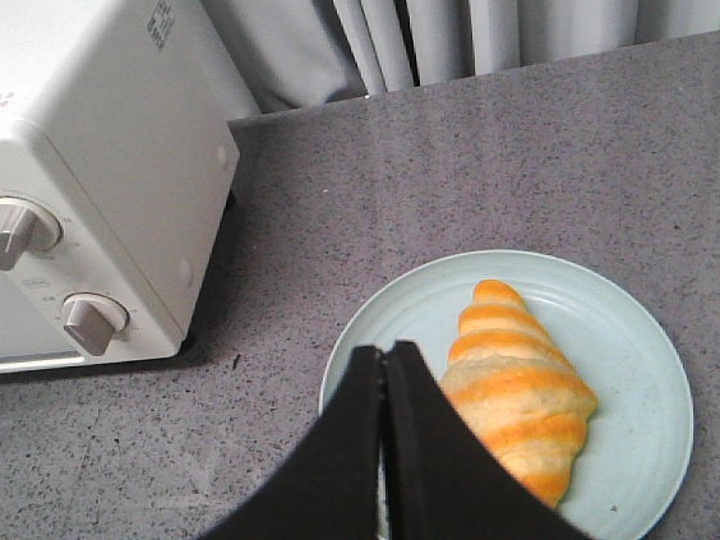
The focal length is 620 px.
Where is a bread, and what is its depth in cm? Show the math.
Location: (512, 386)
Edge pixels: (460, 316), (572, 463)
Span in the image = √((572 − 460)² + (463 − 316)²) = 185 px
Real span ≈ 10.3 cm
Distance from the camera = focal length × real span / span in the image = 620 × 10.3 / 185 = 34.5 cm
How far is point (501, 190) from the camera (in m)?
0.498
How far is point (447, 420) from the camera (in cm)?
8.5
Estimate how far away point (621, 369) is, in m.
0.364
